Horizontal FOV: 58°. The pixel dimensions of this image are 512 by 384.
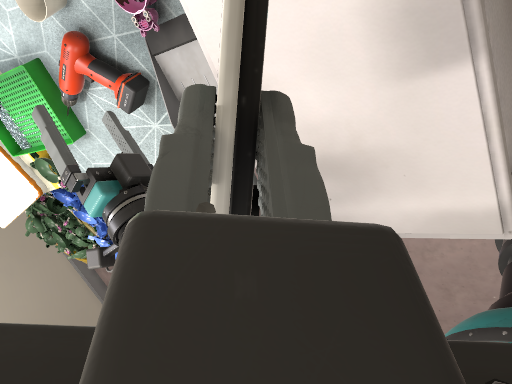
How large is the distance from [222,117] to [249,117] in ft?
0.049

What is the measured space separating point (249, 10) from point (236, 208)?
0.063m

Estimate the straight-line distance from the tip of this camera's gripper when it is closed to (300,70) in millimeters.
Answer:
331

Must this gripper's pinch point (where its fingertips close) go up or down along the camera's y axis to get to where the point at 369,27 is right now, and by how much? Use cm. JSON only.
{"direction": "up", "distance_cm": 12.0}

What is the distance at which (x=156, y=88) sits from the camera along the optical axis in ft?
2.991

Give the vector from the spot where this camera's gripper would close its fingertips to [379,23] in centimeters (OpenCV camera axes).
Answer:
(11.8, -12.1, 24.6)

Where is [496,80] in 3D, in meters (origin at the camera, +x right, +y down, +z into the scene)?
(0.222, -0.103, 0.426)

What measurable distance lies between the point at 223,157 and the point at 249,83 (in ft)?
0.087

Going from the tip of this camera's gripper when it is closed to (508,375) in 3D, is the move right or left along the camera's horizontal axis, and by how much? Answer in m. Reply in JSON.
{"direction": "right", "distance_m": 0.042}

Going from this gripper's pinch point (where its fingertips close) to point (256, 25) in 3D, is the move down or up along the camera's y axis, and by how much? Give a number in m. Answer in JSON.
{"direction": "up", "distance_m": 0.022}

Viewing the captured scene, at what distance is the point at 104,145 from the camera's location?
1109 mm

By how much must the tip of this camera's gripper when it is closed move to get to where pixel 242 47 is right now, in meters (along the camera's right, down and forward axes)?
(0.003, -0.016, -0.021)

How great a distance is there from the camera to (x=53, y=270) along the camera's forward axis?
9.898 ft

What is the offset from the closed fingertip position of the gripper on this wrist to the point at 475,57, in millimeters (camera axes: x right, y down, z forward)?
(195, -85, 229)

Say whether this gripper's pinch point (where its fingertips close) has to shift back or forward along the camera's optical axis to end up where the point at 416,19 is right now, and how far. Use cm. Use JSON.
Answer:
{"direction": "forward", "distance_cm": 23.0}

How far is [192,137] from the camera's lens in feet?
0.417

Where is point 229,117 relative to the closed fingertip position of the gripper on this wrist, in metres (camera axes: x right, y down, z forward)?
(-0.001, 0.008, -0.030)

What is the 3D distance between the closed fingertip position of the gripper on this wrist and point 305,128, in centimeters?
36.1

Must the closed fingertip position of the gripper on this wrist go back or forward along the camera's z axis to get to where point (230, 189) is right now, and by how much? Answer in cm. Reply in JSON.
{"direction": "back", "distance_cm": 2.4}

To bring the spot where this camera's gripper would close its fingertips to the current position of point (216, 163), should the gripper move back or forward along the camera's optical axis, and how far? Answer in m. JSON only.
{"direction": "back", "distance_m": 0.027}
